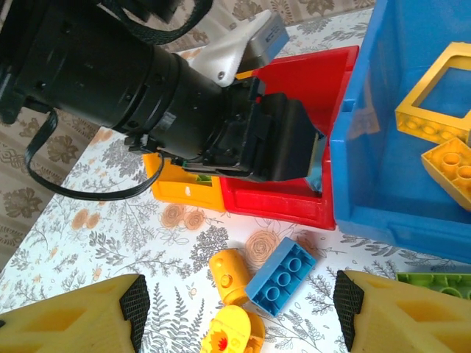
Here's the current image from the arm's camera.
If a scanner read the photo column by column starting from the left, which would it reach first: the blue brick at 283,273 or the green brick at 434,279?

The blue brick

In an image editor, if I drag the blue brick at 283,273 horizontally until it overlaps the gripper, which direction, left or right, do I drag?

Left

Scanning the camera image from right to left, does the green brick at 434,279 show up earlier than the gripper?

Yes

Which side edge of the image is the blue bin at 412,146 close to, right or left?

Right

